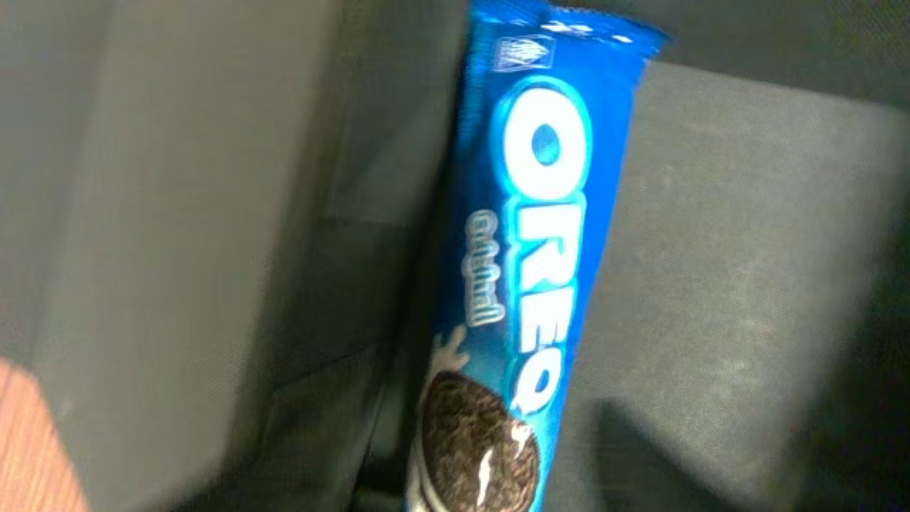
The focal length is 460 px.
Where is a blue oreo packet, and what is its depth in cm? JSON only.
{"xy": [558, 59], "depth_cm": 12.8}
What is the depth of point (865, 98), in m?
0.142
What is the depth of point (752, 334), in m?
0.151
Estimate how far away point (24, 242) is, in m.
0.218
